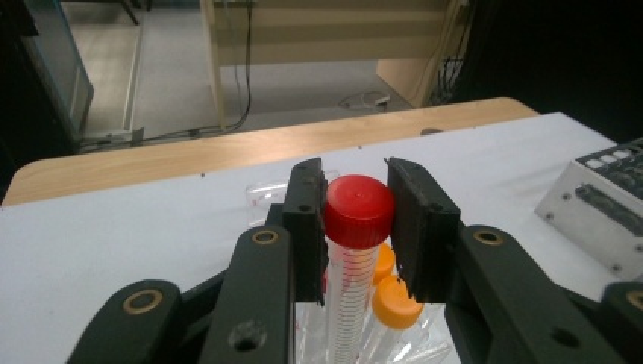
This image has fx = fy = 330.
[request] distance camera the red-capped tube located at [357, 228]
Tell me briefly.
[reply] 0.094 metres from the camera.
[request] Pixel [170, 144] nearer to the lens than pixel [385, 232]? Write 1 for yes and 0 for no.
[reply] 0
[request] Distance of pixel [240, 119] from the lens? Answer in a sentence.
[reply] The camera is 1.749 metres from pixel [240, 119].
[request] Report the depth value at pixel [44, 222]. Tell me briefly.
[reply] Depth: 0.298 metres.
